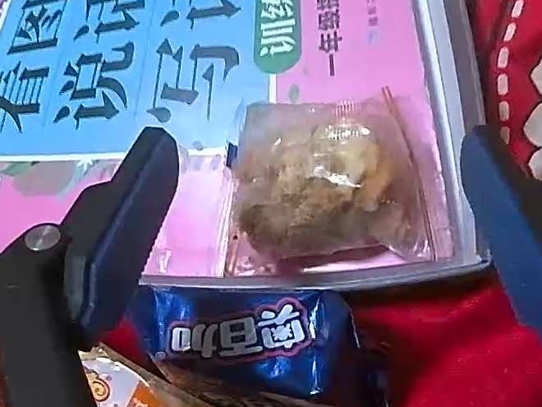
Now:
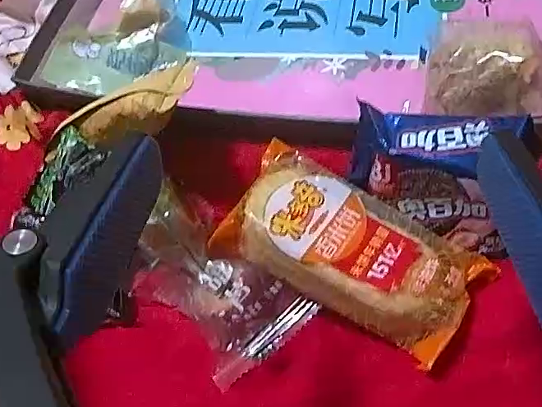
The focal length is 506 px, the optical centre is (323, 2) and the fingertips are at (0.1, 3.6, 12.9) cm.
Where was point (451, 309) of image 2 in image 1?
out of view
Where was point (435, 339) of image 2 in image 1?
out of view
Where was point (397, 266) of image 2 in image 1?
out of view
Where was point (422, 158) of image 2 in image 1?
[201, 366]
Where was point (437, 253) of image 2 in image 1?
out of view
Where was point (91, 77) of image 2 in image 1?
out of view
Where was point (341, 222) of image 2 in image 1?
out of view
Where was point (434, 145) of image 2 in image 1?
[214, 350]
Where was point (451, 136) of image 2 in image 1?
[239, 332]
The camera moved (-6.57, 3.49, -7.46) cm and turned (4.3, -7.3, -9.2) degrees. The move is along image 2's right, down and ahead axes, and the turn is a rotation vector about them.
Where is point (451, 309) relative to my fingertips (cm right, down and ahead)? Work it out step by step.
Same point in image 1: out of view, so can't triangulate
Estimated depth ~ 14.5 cm
Right of the camera ~ 4.4 cm
Down from the camera ~ 10.4 cm
Offset = (right, down, depth) - fingertips = (4.4, 10.4, 14.5) - (0.1, 3.6, 12.9) = (4.3, 6.8, 1.6) cm
Between the fingers? no
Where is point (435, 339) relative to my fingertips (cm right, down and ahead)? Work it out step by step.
Same point in image 1: out of view, so can't triangulate
Estimated depth ~ 14.0 cm
Right of the camera ~ 3.8 cm
Down from the camera ~ 11.4 cm
Offset = (right, down, depth) - fingertips = (3.8, 11.4, 14.0) - (0.1, 3.6, 12.9) = (3.7, 7.8, 1.1) cm
Between the fingers? no
